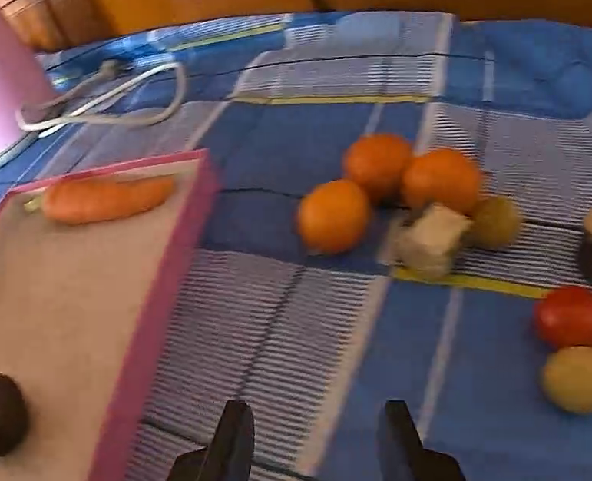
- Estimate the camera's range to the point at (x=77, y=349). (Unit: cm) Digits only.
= 23.6
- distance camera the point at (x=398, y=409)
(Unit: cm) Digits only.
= 10.6
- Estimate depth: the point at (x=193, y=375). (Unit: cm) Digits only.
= 21.1
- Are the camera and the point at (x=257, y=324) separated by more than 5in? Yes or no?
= yes
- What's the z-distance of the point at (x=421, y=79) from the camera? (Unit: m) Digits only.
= 0.335
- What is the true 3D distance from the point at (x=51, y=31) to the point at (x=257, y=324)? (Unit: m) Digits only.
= 0.607
